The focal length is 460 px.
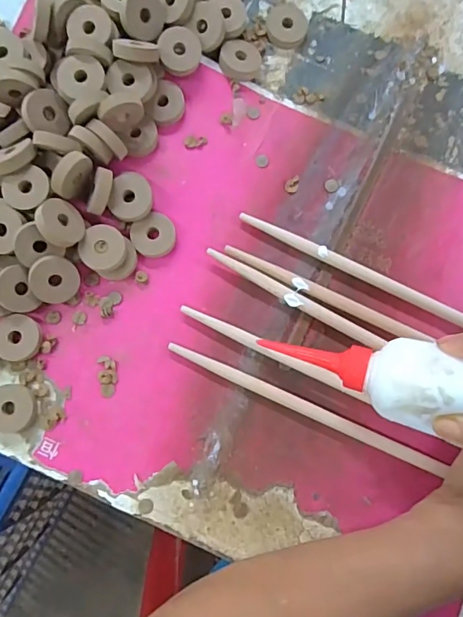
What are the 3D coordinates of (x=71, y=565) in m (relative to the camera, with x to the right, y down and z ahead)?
(-0.324, 0.521, 0.924)

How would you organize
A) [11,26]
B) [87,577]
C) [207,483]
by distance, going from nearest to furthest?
[207,483]
[11,26]
[87,577]

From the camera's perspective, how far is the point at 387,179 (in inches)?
15.05

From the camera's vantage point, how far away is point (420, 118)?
392 mm

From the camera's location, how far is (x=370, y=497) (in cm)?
34.0

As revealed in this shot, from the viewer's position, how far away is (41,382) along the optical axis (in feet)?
1.130

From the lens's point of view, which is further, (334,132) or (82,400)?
(334,132)

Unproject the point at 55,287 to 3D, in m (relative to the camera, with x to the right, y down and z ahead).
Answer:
(-0.132, -0.016, 0.343)

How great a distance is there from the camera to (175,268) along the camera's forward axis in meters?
0.363

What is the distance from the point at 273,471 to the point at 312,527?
0.049 metres

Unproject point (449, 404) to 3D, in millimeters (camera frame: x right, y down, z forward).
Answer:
(128, 56, 269)

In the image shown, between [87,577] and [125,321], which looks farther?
[87,577]

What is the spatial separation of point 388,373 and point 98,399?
8.25 inches

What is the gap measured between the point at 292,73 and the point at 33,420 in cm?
35.5

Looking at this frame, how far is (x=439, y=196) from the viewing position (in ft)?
1.246

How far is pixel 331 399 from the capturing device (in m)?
0.350

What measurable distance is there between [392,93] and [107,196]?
258 mm

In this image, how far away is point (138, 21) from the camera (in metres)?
0.359

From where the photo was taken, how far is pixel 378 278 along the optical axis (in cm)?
35.6

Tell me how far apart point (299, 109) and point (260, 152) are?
53mm

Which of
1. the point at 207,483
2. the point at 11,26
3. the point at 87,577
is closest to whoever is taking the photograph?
the point at 207,483

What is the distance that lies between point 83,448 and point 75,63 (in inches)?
11.38

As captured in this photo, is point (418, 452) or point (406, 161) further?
point (406, 161)
